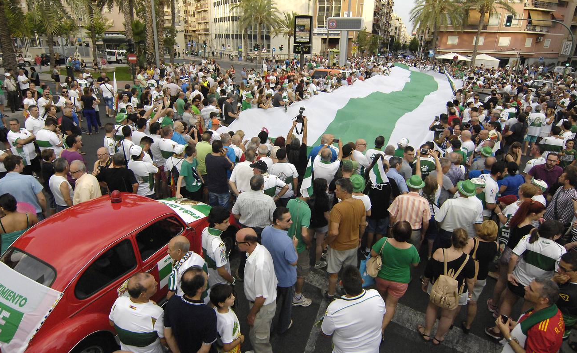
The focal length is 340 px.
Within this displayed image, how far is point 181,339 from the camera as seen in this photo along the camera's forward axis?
2930 millimetres

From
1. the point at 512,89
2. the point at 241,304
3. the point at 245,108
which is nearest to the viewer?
the point at 241,304

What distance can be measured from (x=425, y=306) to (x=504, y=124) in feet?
26.7

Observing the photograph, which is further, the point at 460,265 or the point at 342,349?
the point at 460,265

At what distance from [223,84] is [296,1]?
183ft

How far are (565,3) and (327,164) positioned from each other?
72.8 meters

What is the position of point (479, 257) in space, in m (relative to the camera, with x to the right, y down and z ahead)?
(2.22, 0.94, 4.06)

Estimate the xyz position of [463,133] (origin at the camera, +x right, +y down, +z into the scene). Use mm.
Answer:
(3917, -956, 7836)

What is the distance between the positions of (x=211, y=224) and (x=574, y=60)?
82397 millimetres

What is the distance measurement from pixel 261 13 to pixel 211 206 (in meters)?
52.6

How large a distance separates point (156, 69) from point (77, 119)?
10.0 m

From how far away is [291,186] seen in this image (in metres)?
6.03

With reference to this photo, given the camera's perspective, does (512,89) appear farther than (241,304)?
Yes

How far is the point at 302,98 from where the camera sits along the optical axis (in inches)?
544

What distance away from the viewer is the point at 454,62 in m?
41.8

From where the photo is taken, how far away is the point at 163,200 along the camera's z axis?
5.77 metres

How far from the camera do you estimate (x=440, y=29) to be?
59134mm

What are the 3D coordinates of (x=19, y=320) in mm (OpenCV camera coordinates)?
(-2395, 1283, 2990)

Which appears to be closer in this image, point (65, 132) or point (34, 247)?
point (34, 247)

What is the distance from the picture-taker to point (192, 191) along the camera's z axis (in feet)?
21.1

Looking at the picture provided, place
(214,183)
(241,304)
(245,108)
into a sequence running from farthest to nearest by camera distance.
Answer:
(245,108)
(214,183)
(241,304)

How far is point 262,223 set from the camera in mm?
4790

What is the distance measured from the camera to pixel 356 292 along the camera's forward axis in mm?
2870
